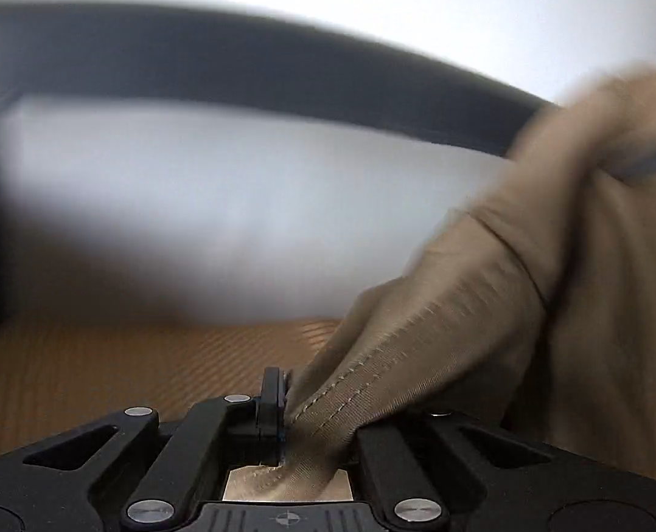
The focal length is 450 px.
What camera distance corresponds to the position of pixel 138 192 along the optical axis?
0.478 meters

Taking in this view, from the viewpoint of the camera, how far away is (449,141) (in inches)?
24.45

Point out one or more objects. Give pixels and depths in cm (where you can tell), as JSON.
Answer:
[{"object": "sofa", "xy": [204, 59], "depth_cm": 44.2}, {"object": "khaki garment", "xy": [539, 283]}]

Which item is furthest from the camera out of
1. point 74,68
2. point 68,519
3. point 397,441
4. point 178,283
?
point 178,283

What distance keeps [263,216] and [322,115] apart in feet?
0.474

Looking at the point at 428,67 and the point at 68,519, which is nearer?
the point at 68,519

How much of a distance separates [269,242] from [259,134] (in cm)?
14.5

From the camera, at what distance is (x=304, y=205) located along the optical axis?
57.5cm

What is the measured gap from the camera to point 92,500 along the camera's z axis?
0.193 ft

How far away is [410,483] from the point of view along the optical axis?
2.69 inches

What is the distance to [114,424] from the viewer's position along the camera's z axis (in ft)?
0.262

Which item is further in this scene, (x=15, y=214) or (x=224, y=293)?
(x=224, y=293)

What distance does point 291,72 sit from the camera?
48.9 centimetres

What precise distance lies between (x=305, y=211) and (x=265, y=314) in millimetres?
162

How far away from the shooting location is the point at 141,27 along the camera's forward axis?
1.308 ft

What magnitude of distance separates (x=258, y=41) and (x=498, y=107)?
38.3cm

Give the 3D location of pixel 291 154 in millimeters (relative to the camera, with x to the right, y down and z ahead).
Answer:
(-43, -134, 533)

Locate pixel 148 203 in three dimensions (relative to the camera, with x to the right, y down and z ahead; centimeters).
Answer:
(-20.5, -7.3, 49.0)
